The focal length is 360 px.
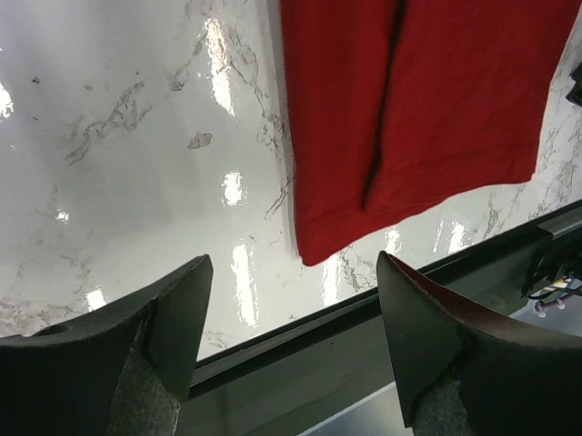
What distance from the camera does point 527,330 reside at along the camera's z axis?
2.87 inches

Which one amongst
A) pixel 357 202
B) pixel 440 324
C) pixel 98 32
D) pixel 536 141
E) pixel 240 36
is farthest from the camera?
pixel 536 141

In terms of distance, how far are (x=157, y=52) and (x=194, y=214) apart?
0.233 feet

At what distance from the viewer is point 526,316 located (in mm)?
470

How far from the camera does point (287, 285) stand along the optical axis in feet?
0.737

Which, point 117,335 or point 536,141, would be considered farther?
point 536,141

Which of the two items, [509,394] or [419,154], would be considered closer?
[509,394]

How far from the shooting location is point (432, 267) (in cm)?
30.1

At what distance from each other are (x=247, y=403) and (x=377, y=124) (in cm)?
21.6

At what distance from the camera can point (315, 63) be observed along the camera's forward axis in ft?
0.494

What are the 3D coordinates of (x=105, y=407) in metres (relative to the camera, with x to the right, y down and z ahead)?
(-0.037, 0.036, 0.068)

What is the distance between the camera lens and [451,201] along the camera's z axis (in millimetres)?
265

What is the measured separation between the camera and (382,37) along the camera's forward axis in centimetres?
15.8

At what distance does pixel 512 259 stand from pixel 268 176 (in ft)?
1.014

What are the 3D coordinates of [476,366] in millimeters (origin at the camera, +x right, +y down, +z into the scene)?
(34, 28, 67)

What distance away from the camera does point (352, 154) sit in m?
0.186

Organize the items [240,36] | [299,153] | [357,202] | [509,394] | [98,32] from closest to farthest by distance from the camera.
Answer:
[509,394] < [98,32] < [240,36] < [299,153] < [357,202]

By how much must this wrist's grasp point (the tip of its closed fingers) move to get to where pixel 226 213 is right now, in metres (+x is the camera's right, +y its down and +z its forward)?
(-0.033, -0.021, 0.028)

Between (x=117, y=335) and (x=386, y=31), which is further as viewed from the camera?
(x=386, y=31)

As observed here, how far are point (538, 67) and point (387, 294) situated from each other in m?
0.197

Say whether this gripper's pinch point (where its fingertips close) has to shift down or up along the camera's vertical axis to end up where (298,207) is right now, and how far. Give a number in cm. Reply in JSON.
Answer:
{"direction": "up", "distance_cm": 2.5}

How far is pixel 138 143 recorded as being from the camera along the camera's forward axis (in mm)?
141

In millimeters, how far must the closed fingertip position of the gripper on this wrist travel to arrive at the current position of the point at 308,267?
78

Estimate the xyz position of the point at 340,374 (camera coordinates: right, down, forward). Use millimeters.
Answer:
(38, 134, 307)

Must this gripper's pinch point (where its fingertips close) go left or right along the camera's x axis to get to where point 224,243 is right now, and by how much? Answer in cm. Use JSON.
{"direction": "left", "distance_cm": 3.6}

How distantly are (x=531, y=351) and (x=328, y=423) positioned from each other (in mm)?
342

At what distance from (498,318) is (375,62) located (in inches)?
4.88
